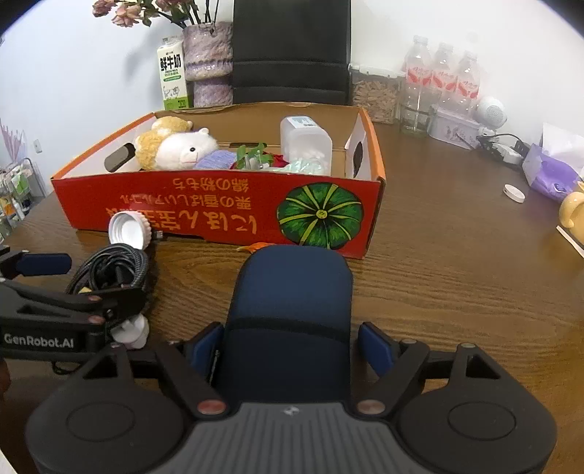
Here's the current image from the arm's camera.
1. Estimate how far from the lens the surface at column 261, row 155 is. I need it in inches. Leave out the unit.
10.0
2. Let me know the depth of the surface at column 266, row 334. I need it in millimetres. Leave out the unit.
123
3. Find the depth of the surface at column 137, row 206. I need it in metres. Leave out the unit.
0.205
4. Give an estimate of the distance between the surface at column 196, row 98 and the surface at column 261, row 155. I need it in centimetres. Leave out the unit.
49.2
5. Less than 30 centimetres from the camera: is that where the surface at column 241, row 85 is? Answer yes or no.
No.
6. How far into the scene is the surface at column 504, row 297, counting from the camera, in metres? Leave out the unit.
0.183
